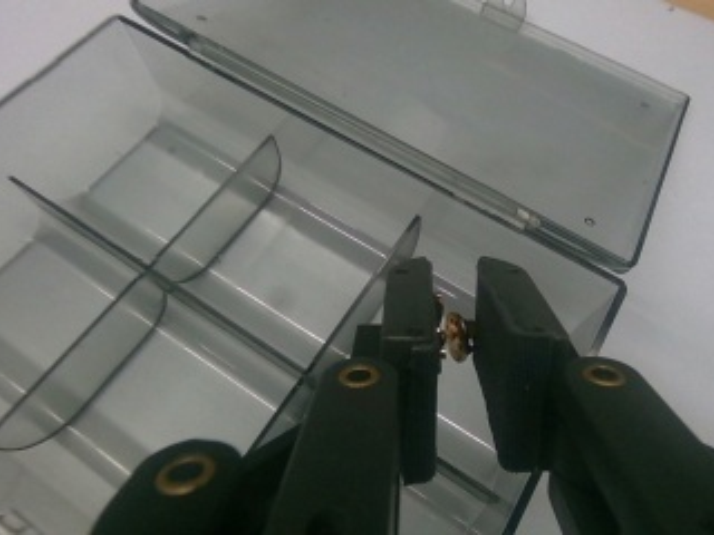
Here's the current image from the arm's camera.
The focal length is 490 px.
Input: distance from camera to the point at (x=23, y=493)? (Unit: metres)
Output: roughly 0.150 m
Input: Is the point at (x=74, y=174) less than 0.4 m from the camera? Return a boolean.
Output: true
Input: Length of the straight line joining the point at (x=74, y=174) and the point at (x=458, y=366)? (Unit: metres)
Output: roughly 0.152 m
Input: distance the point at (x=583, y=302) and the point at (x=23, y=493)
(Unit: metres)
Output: roughly 0.173 m
